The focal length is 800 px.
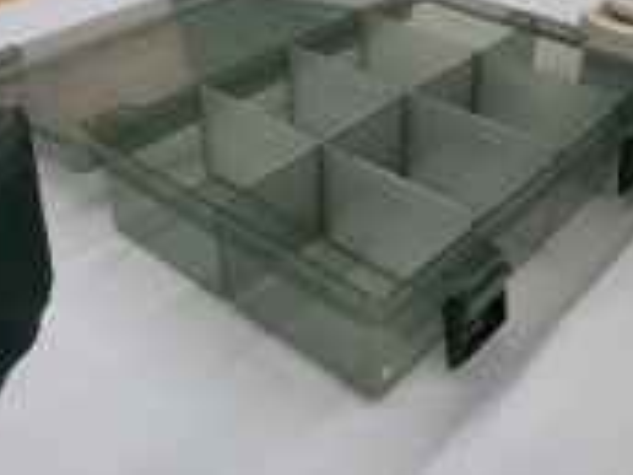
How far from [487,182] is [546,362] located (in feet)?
0.240

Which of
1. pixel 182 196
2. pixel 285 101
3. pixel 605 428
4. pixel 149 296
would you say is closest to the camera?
pixel 605 428

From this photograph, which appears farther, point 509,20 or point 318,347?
point 509,20

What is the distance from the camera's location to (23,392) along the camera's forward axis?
241 millimetres

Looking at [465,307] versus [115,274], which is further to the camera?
[115,274]

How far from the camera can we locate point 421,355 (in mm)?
241

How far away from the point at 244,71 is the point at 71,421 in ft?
0.488

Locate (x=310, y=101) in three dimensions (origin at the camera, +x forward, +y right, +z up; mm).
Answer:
(331, -2, 57)

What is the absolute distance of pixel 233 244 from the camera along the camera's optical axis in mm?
237

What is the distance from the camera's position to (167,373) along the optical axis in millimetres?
246

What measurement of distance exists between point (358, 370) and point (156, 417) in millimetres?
59

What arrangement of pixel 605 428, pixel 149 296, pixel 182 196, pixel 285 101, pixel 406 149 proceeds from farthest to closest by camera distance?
pixel 285 101
pixel 406 149
pixel 149 296
pixel 182 196
pixel 605 428

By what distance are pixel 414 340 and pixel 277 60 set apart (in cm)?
14.6

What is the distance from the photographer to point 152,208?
270 millimetres

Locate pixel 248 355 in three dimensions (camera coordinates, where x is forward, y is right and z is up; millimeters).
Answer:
(251, -20, -36)

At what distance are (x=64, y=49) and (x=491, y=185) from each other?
24.4 cm

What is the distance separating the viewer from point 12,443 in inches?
8.97

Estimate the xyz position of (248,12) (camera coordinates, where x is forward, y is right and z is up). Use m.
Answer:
(0.457, -0.039, 0.130)

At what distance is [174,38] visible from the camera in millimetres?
429

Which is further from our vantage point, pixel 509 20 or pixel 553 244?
pixel 509 20

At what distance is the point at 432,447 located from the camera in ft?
0.733

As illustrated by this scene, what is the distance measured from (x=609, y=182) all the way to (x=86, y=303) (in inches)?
8.09

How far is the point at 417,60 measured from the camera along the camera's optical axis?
0.346m
